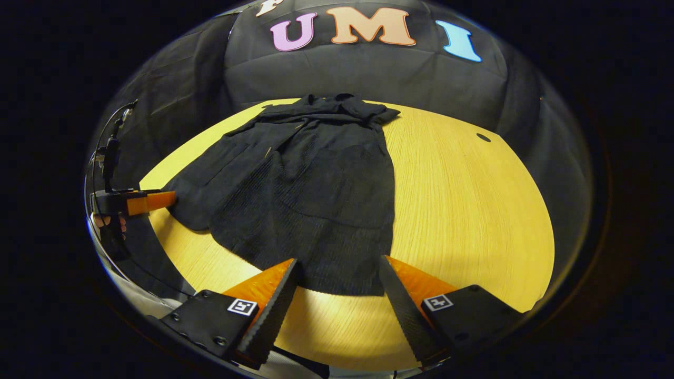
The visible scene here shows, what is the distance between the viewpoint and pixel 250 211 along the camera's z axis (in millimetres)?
197

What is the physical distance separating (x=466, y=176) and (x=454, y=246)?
0.16 m

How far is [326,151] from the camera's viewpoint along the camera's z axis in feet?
0.90

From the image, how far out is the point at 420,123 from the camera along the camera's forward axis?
378 millimetres

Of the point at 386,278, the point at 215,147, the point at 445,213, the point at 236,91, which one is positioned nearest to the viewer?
the point at 386,278

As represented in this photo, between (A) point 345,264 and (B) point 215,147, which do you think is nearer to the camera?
(A) point 345,264

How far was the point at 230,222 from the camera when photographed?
0.18 metres

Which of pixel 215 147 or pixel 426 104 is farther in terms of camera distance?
pixel 426 104

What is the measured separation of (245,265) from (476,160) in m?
0.45

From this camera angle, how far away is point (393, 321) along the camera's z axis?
0.11 metres

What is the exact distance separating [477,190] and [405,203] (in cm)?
14.8

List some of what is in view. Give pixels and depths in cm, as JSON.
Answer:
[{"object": "garment", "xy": [316, 189], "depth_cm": 21.9}, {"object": "table", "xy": [474, 211], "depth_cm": 18.2}]

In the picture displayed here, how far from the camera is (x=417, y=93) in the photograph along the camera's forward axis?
1.539 feet

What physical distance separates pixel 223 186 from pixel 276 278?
0.20 meters

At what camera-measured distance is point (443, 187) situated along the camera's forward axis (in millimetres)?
215

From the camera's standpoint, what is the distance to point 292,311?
0.12 metres

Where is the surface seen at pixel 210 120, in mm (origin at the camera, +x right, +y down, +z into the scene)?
(-857, -682, 841)

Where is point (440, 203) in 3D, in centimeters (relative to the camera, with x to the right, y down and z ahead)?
(14.1, -0.3, 19.4)
